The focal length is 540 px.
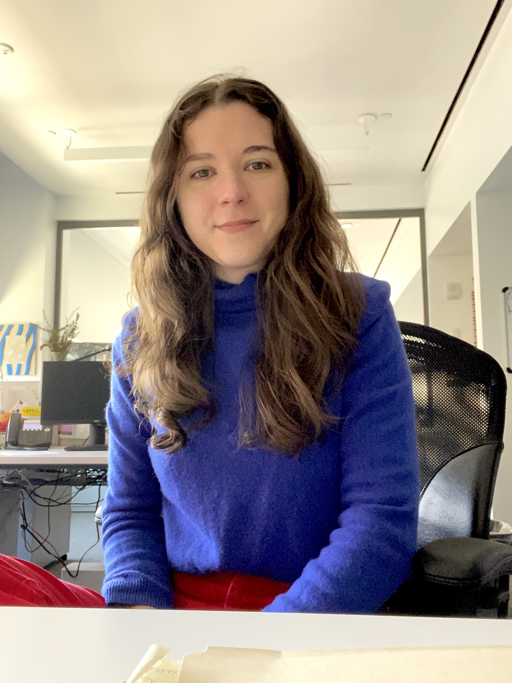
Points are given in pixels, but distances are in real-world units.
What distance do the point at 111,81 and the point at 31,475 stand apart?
226 cm

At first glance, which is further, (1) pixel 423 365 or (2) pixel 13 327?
(2) pixel 13 327

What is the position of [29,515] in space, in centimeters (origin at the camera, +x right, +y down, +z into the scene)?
(-120, 92, 284)

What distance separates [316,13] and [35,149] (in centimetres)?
238

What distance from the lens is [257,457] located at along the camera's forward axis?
0.78m

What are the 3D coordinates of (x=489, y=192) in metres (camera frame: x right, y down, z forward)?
(1.39, -0.89, 3.19)

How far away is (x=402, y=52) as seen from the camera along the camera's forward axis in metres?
2.88

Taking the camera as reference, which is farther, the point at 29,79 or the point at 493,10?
the point at 29,79

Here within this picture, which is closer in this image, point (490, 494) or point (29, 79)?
point (490, 494)

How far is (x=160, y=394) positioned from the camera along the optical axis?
829mm

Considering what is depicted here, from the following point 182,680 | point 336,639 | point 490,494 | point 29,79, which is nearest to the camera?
point 182,680

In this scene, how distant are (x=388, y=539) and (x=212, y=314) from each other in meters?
0.44

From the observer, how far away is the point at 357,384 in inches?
31.4

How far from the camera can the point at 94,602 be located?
64 centimetres

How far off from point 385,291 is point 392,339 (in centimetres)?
9

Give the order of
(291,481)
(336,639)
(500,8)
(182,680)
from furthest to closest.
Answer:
(500,8)
(291,481)
(336,639)
(182,680)

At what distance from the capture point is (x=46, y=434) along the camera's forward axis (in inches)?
112

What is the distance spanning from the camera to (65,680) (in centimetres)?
28

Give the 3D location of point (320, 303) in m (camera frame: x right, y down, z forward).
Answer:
(0.10, -0.06, 0.84)

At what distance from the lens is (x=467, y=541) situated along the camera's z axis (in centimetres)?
79

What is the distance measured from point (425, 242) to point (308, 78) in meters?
2.01

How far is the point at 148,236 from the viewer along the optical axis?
0.98 metres

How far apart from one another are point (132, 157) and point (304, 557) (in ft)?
11.3
